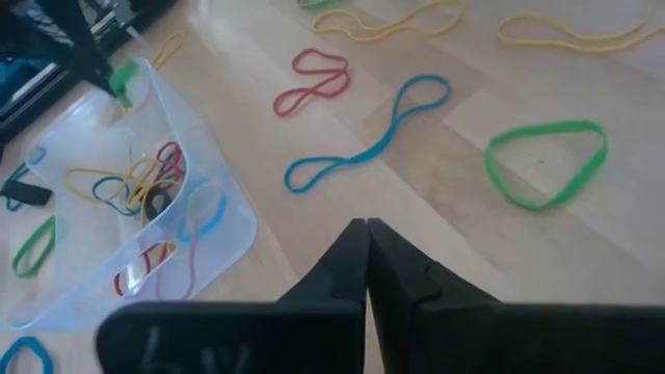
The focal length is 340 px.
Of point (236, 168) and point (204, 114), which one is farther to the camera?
point (204, 114)

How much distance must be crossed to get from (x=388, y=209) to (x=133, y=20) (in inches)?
21.91

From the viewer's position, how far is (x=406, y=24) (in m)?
0.29

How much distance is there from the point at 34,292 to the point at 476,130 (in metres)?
0.43

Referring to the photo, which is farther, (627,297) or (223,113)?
(223,113)

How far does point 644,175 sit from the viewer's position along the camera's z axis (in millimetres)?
168

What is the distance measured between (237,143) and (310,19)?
6.42 inches

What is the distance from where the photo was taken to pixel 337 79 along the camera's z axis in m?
0.30

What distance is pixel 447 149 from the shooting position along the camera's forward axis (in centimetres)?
22.1

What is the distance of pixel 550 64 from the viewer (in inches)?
8.63

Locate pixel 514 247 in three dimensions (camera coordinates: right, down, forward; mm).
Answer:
(96, 32, 176)

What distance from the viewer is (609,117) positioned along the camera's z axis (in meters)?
0.19

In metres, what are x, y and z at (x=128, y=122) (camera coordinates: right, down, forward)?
(-0.255, -0.081, 0.421)

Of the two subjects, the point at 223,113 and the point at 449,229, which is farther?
the point at 223,113

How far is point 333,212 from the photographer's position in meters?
0.23

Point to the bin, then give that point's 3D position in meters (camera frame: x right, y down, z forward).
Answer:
(224, 224), at (-0.085, 0.030, 0.268)

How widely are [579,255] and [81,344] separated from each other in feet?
1.16

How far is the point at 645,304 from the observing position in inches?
5.70
